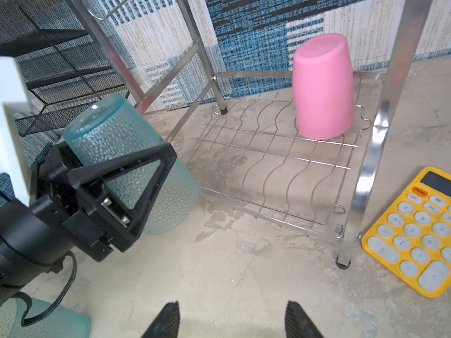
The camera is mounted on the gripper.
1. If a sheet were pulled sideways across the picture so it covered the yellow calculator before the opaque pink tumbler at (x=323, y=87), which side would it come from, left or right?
right
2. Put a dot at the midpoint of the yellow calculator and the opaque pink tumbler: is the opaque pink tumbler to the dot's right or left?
left
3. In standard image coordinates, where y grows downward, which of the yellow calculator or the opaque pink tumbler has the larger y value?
the yellow calculator
